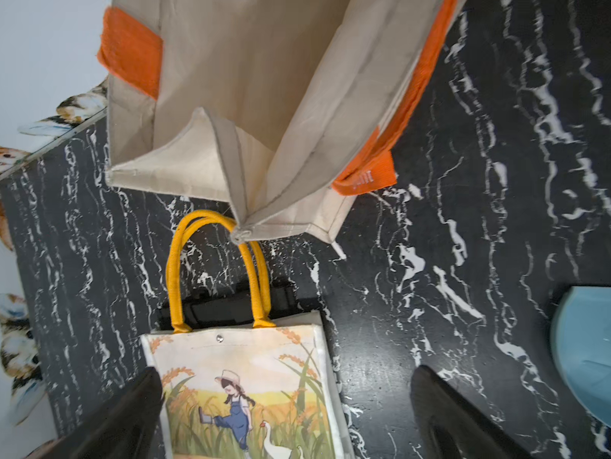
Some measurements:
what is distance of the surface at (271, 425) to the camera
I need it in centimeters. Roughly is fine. 38 cm.
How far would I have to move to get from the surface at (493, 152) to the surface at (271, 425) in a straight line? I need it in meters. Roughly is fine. 0.45 m.
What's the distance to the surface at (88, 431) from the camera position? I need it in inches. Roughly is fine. 2 in.
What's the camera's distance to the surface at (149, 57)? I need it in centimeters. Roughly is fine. 17 cm.
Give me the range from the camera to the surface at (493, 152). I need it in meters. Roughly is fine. 0.31 m.
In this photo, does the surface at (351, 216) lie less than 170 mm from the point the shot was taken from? No.
